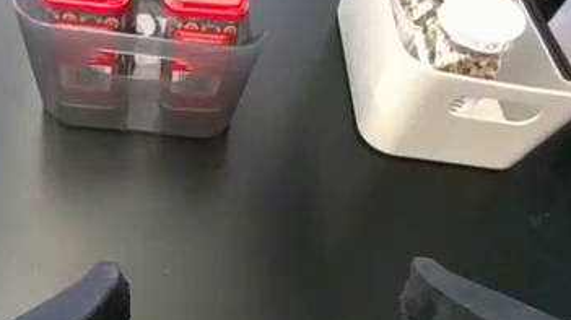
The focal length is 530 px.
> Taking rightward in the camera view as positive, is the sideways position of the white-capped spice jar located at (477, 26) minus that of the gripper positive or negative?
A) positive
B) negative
A)
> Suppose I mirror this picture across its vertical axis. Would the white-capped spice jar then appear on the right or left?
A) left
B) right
A)
